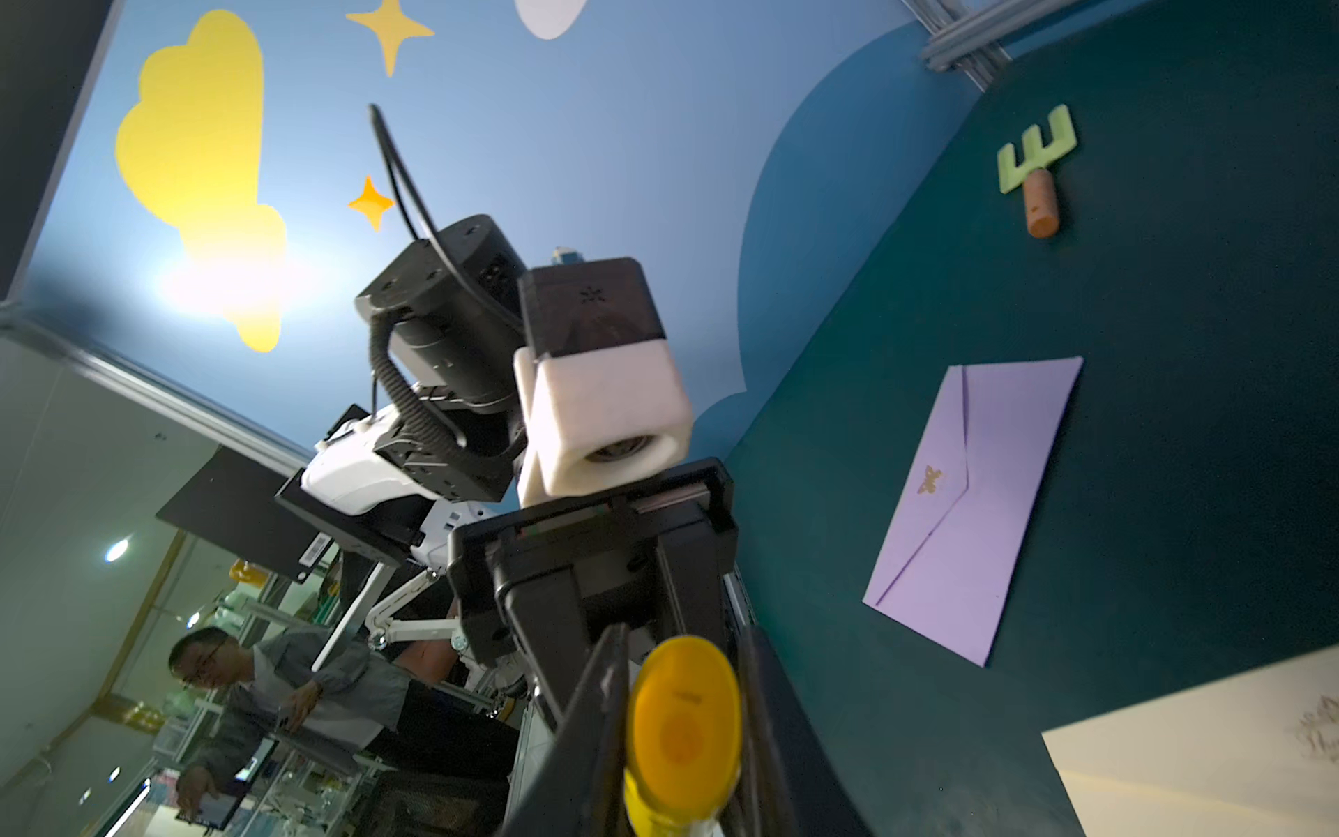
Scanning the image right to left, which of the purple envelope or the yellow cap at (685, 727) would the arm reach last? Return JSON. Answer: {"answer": "the yellow cap"}
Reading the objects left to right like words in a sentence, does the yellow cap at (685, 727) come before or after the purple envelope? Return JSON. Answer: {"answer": "before"}
